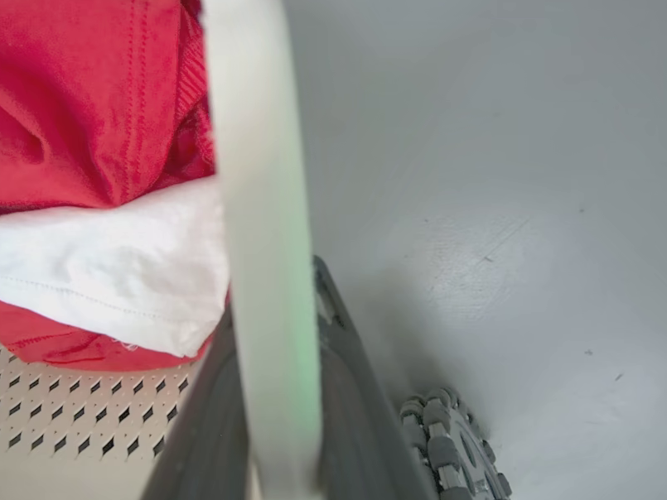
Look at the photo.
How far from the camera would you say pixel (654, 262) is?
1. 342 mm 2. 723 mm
1
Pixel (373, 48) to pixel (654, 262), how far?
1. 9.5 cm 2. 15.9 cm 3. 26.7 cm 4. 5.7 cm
3
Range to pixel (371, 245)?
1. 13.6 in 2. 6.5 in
1
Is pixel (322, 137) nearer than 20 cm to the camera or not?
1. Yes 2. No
2
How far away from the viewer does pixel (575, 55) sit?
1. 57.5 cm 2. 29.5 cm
2
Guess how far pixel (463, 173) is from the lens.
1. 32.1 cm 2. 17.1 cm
1
